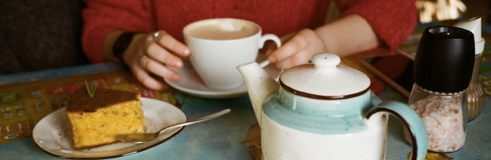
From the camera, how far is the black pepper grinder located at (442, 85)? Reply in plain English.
The depth of the black pepper grinder located at (442, 85) is 65 cm.
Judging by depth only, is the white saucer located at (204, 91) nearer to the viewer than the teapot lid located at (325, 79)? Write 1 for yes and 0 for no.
0
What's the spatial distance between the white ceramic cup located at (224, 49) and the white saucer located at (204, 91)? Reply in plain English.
Measured in 3D, the distance from the white ceramic cup located at (224, 49) to the white saucer located at (204, 91) is 7 cm.
